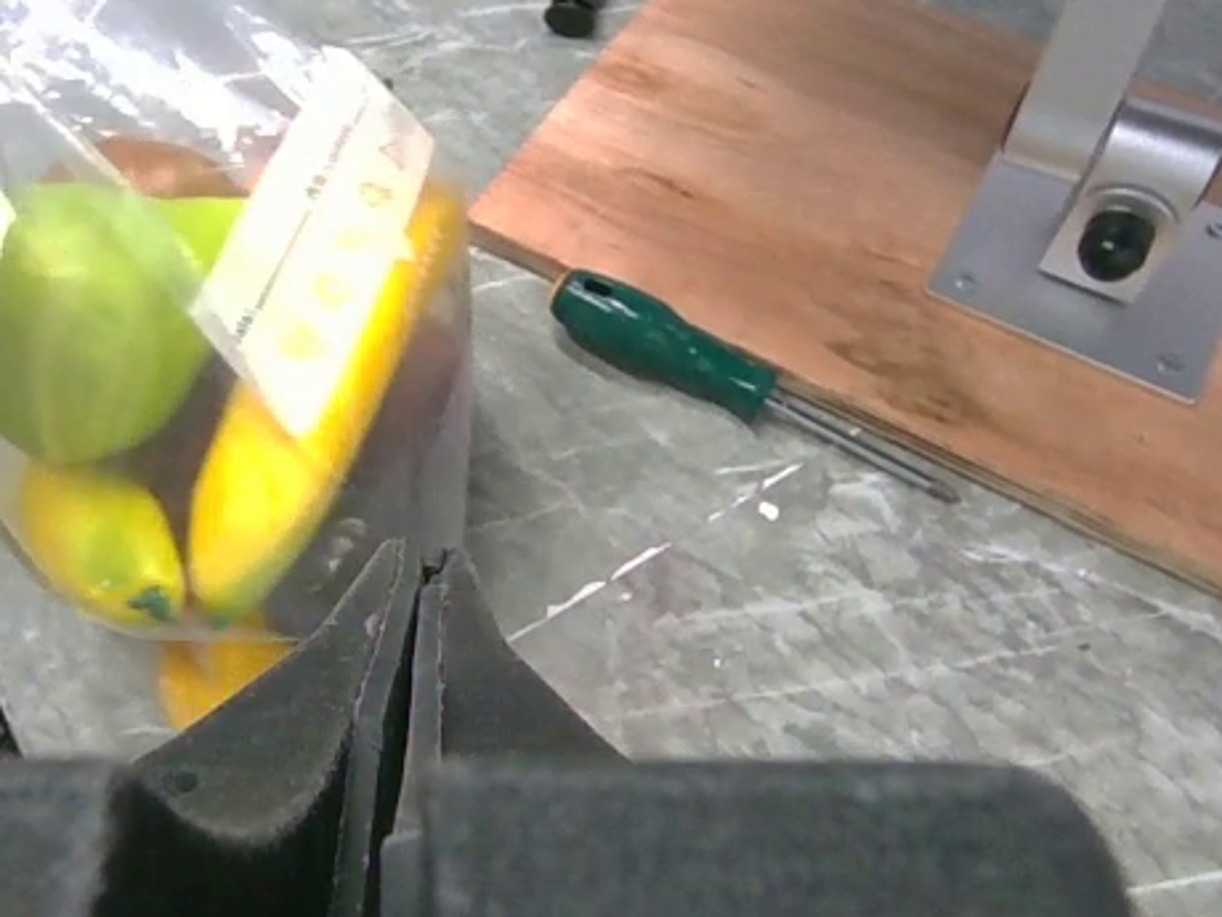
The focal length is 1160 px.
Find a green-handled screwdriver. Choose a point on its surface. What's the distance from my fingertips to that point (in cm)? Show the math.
Where the fingertips would meet: at (422, 570), depth ≈ 14.9 cm
Green-handled screwdriver: at (630, 330), depth ≈ 42.2 cm
Ahead = object depth − fingertip depth = 42.2 − 14.9 = 27.3 cm
Right of the fingertips ≈ 6.6 cm
Down from the fingertips ≈ -5.3 cm
Straight-line distance = √(ahead² + right² + down²) = √(27.3² + 6.6² + (-5.3)²) = 28.6 cm
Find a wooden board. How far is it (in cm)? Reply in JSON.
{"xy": [747, 166], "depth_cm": 47.4}
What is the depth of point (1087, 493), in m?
0.390
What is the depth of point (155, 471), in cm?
25.1
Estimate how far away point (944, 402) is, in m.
0.410
